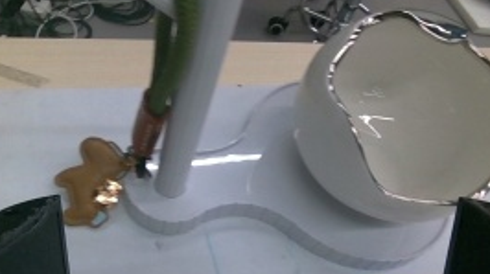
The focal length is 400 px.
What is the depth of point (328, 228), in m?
0.270
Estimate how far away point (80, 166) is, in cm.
24.9
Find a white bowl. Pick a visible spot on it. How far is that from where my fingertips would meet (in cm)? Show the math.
Where the fingertips would meet: pixel (249, 217), depth ~ 11.4 cm
White bowl: pixel (406, 133), depth ~ 29.7 cm
Ahead = object depth - fingertip depth = 29.7 - 11.4 = 18.3 cm
Right of the fingertips ~ 13.2 cm
Down from the fingertips ~ -5.1 cm
Straight-line distance = sqrt(ahead**2 + right**2 + down**2) = sqrt(18.3**2 + 13.2**2 + (-5.1)**2) = 23.1 cm
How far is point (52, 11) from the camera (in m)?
1.225
